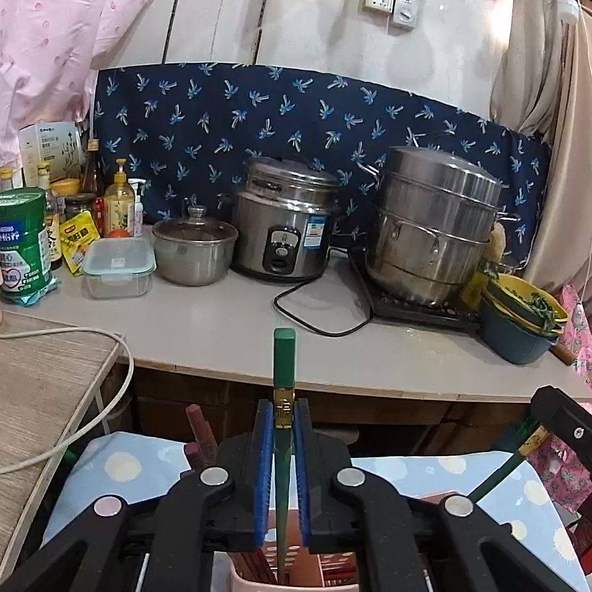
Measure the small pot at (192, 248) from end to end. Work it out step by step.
True size ≈ 17.0 cm
Endpoints: (181, 284), (202, 207)
Apparent size = sqrt((202 - 181)^2 + (284 - 207)^2) = 80 px
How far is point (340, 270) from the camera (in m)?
0.950
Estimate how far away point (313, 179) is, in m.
0.691
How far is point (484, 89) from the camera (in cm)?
85.5
